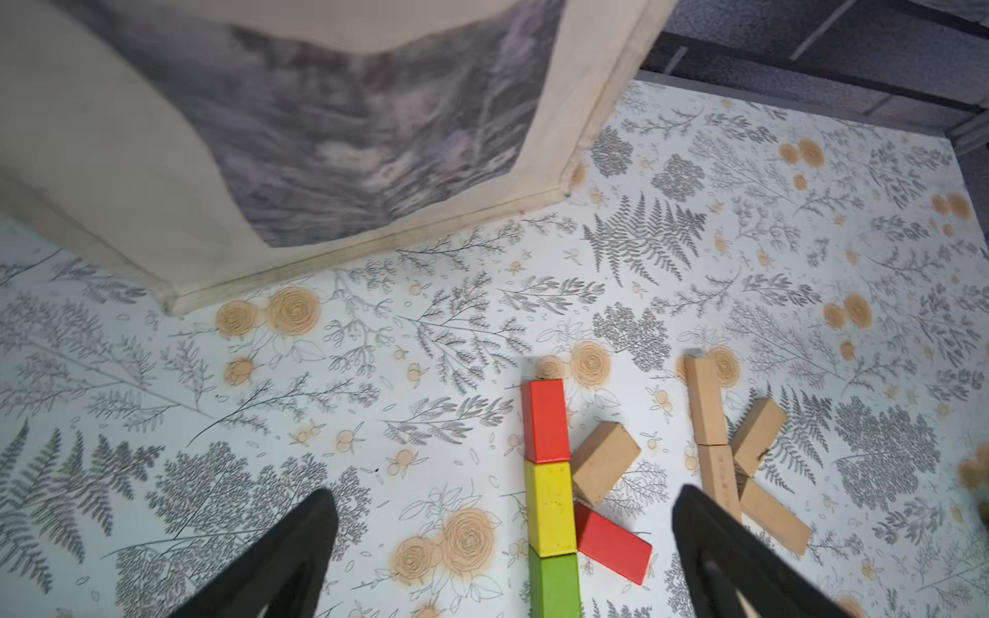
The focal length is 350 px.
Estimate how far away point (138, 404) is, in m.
0.25
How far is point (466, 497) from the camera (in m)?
0.28
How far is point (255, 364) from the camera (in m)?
0.27
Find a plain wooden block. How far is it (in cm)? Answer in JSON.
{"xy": [602, 458], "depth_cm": 27.9}
